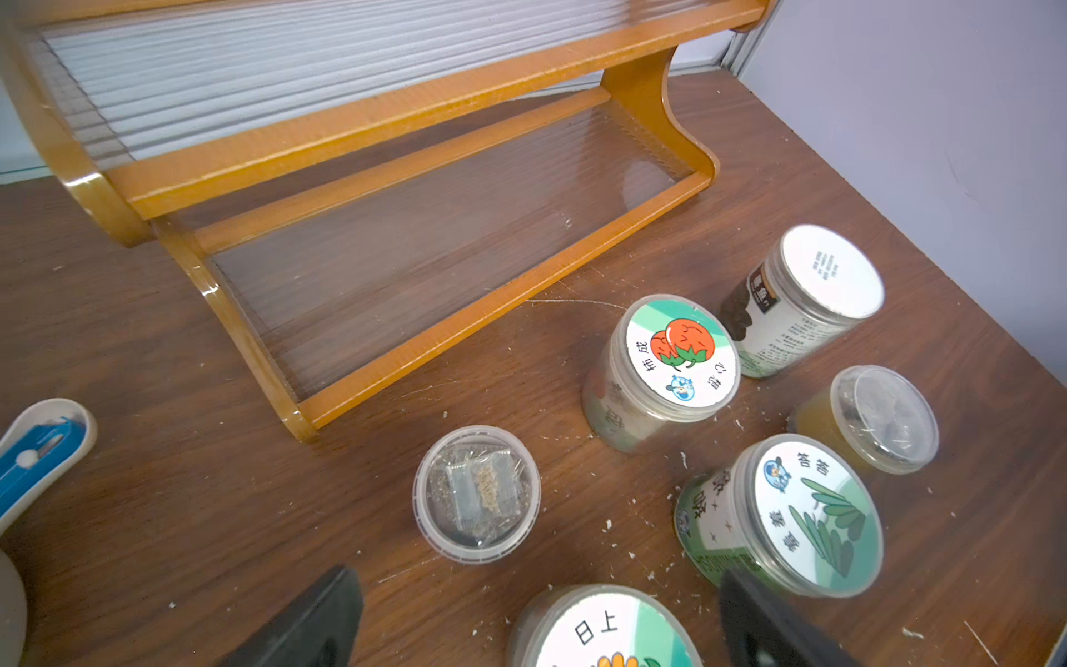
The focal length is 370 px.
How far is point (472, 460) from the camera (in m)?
0.215
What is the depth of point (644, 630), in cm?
17.0
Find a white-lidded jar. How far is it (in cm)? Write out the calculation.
Location: (813, 290)
Edges: (769, 253), (823, 344)
Span in pixels = √((823 - 769)² + (344 - 253)²) = 106 px
True span ≈ 8.0 cm
Depth = focal length × true span / span in pixels = 370 × 8.0 / 106 = 27.9 cm
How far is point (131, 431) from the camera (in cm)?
24.2
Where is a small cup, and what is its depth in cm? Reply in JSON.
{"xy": [868, 415], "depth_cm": 27.7}
